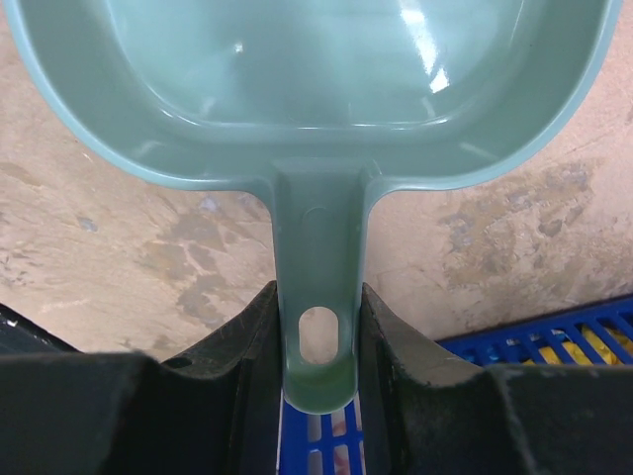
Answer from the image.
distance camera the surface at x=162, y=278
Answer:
19.8 cm.
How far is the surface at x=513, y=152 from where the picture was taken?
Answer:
10.1 cm.
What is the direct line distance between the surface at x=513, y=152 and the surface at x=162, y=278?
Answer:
16.9 cm.
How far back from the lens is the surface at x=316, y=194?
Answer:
10.7 cm.
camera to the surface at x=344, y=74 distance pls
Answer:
11.8 cm.
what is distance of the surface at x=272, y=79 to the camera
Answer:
11.8 cm.
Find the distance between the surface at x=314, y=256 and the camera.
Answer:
11.4 cm.
